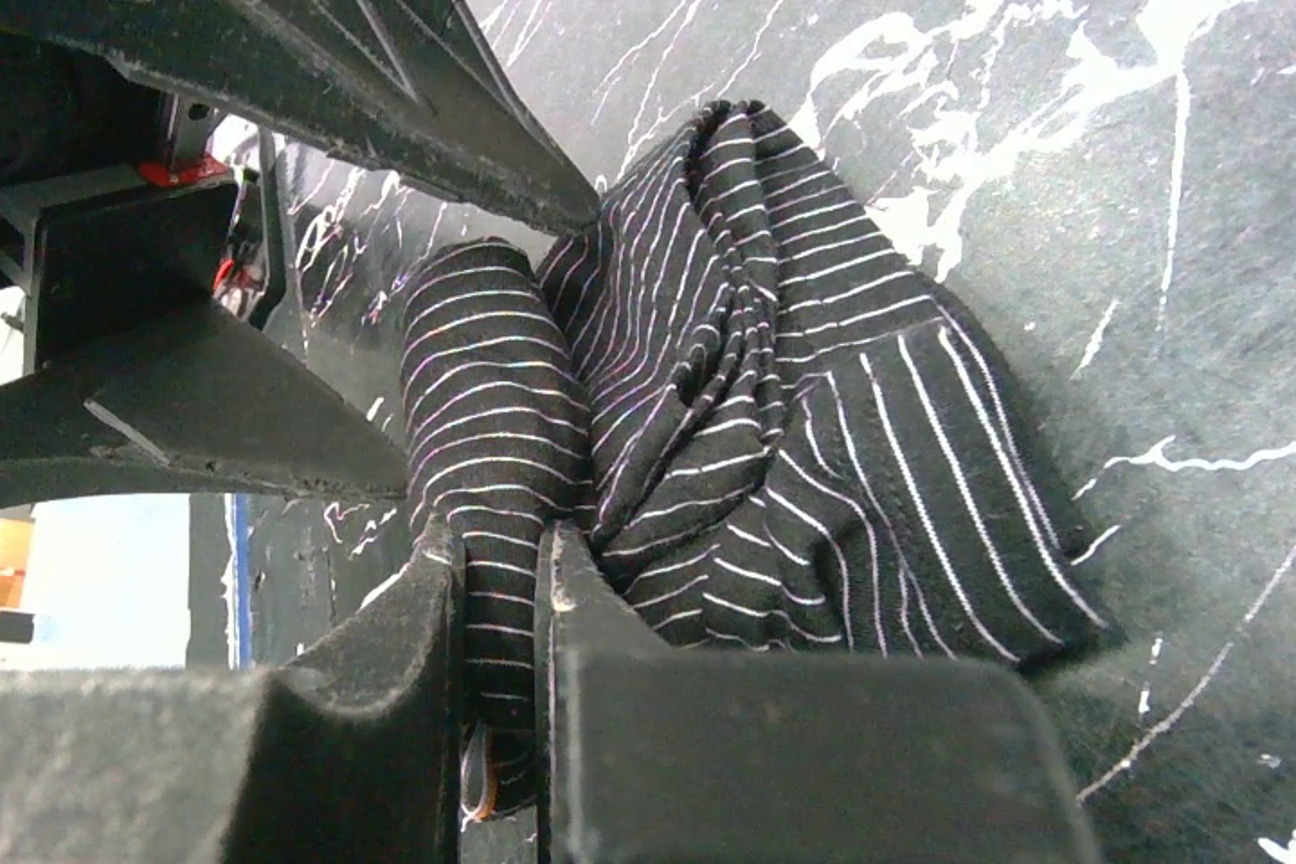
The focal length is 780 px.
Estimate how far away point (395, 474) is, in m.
0.200
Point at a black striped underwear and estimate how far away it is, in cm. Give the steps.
Position in the image: (724, 391)
Endpoints: (410, 513), (994, 351)
Apparent size = sqrt((994 - 410)**2 + (513 - 351)**2) = 606 px
True size ~ 9.7 cm
Depth = focal length * true size / apparent size = 780 * 9.7 / 606 = 12.5 cm
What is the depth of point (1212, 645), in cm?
8.8
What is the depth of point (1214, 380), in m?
0.093
